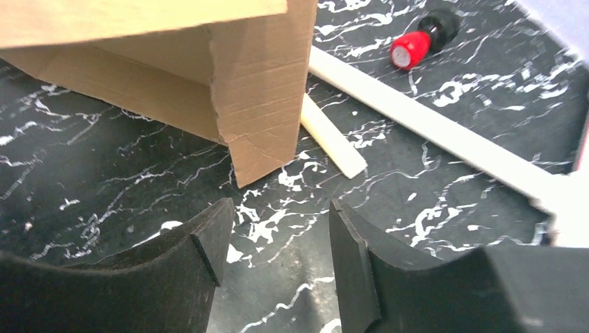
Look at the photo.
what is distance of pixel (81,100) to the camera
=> ~0.310 m
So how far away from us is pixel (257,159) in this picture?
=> ~0.238 m
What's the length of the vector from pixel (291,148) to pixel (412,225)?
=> ~0.130 m
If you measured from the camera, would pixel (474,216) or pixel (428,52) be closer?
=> pixel (474,216)
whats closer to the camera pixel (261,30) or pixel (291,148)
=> pixel (261,30)
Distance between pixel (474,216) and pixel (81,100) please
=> ~0.406 m
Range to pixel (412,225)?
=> ~0.270 m
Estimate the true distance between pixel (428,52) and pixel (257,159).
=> ~0.257 m
